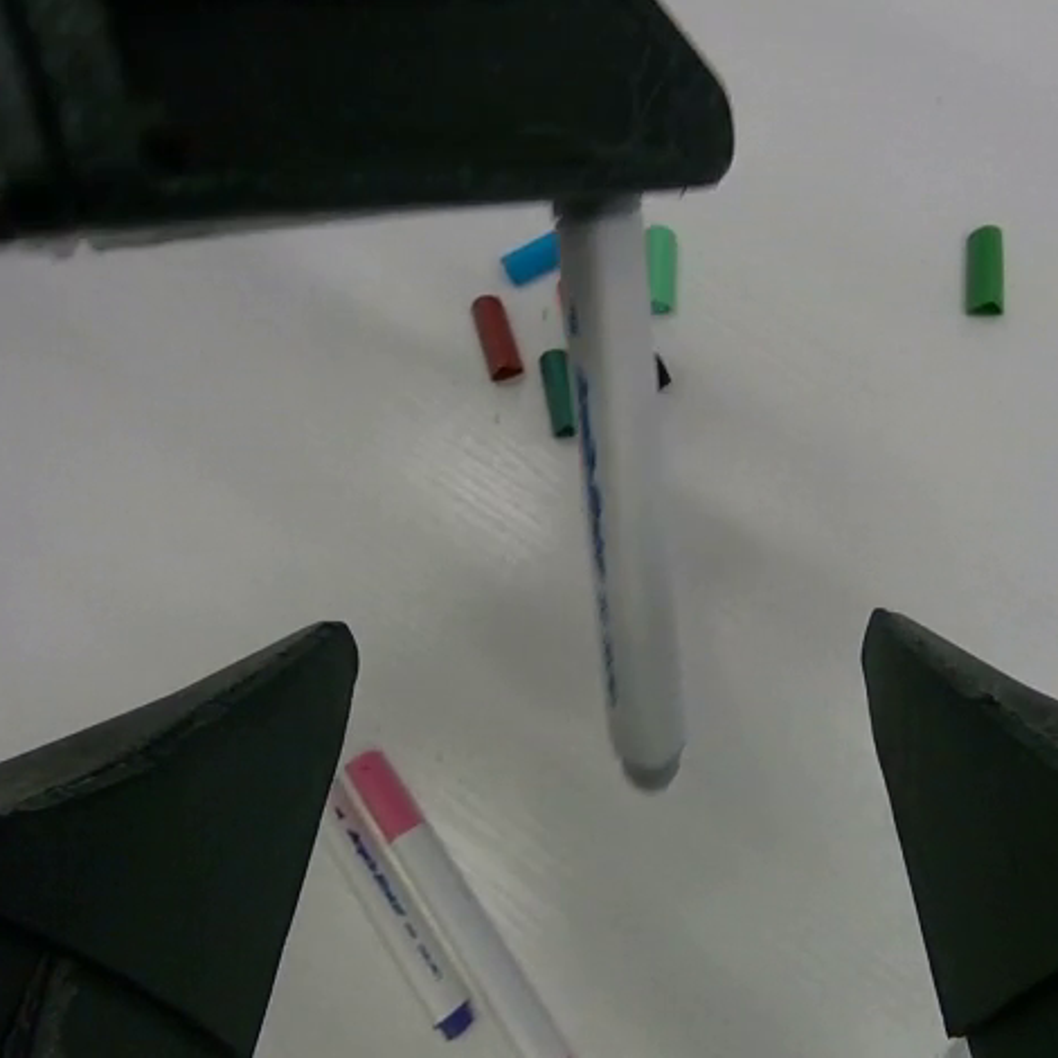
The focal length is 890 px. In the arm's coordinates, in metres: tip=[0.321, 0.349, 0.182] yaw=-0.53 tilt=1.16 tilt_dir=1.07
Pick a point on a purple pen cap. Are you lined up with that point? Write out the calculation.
Purple pen cap: pixel (460, 1018)
Going straight down, the gripper lands at: (611, 646)
Error right in the picture ≈ -0.065 m
Error up in the picture ≈ -0.094 m
Picture right, in the arm's axes = (cos(yaw), sin(yaw)) = (cos(-0.53), sin(-0.53)) = (0.863, -0.506)
Picture up, in the arm's axes = (-sin(yaw), cos(yaw)) = (0.506, 0.863)
Move = error right * picture right + error up * picture up = -0.065 * (0.863, -0.506) + (-0.094) * (0.506, 0.863) = (-0.104, -0.048) m
Target = tip + move = (0.321, 0.349) + (-0.104, -0.048) = (0.217, 0.301) m
Distance to move = sqrt((-0.104)^2 + (-0.048)^2) = 0.115 m
Lined up (within 0.02 m)? 0.115 >= 0.02, so no
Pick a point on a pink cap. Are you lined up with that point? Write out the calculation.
Pink cap: pixel (374, 777)
Going straight down, the gripper lands at: (611, 646)
Error right in the picture ≈ -0.095 m
Error up in the picture ≈ -0.021 m
Picture right, in the arm's axes = (cos(yaw), sin(yaw)) = (cos(-0.53), sin(-0.53)) = (0.863, -0.506)
Picture up, in the arm's axes = (-sin(yaw), cos(yaw)) = (0.506, 0.863)
Move = error right * picture right + error up * picture up = -0.095 * (0.863, -0.506) + (-0.021) * (0.506, 0.863) = (-0.093, 0.030) m
Target = tip + move = (0.321, 0.349) + (-0.093, 0.030) = (0.228, 0.379) m
Distance to move = sqrt((-0.093)^2 + 0.030^2) = 0.098 m
Lined up (within 0.02 m)? 0.098 >= 0.02, so no
